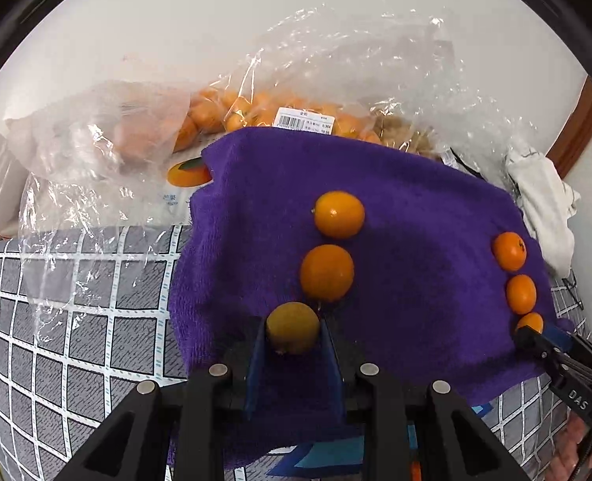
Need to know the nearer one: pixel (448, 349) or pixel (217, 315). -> pixel (217, 315)
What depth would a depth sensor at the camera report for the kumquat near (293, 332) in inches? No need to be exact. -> 4
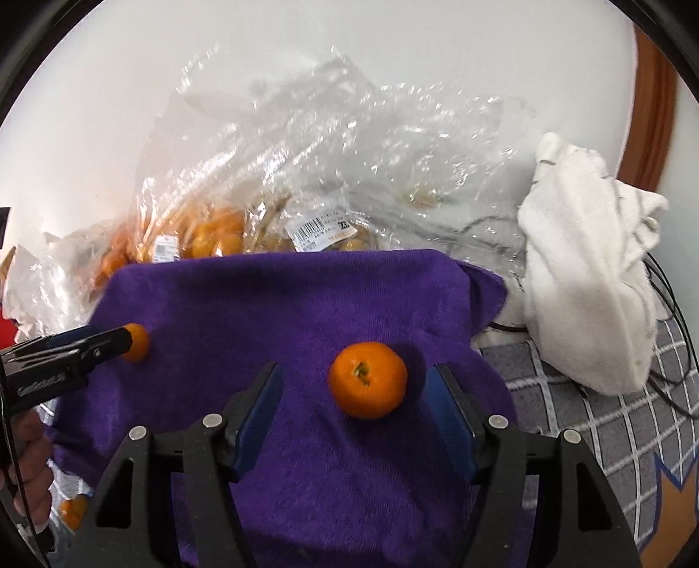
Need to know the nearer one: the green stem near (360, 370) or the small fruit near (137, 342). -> green stem
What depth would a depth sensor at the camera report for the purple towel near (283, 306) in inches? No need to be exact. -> 8
